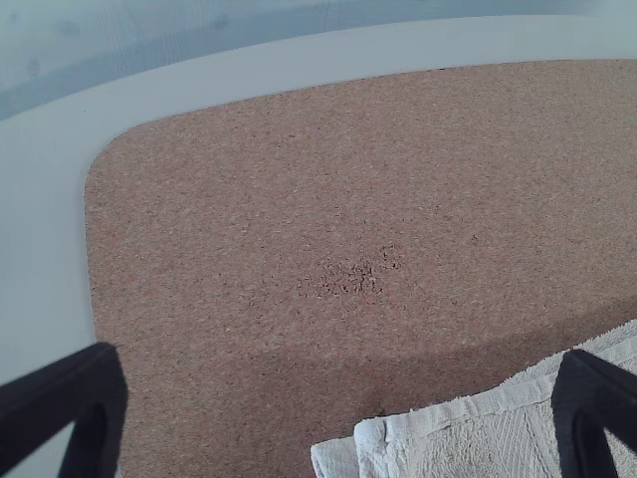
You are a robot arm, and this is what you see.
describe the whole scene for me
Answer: A brown, speckled, cork-like surface with a rounded corner and a pale border fills most of the view, with a small scatter of dark bits near the middle. A folded off-white cloth lies at the bottom right, and dark gripper fingers show at the lower left and lower right edges.
At what distance from the camera does the towel @ (488, 433) appear? No need to be exact.
Answer: Approx. 0.17 meters.
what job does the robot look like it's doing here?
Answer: Probably wiping or cleaning up dark crumbs with a cloth, though the cloth's part in it is a guess from one frame.
Is the gap between the camera and the spot at pixel (466, 381) smaller than 0.4 meters?
Answer: Yes.
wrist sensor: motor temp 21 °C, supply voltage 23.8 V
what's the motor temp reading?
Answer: 21 °C
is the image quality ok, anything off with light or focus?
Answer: It's usable: the light is fairly even with a soft shadow near the bottom, and the speckled texture is clear enough, if a bit grainy.
